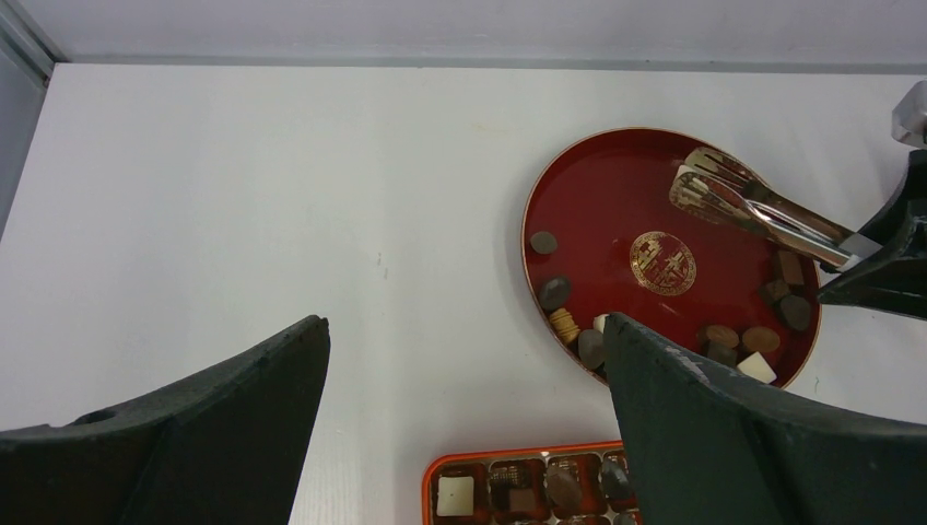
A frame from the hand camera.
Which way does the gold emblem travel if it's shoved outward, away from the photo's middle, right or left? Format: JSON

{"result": "right"}

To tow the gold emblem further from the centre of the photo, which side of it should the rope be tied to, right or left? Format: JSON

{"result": "right"}

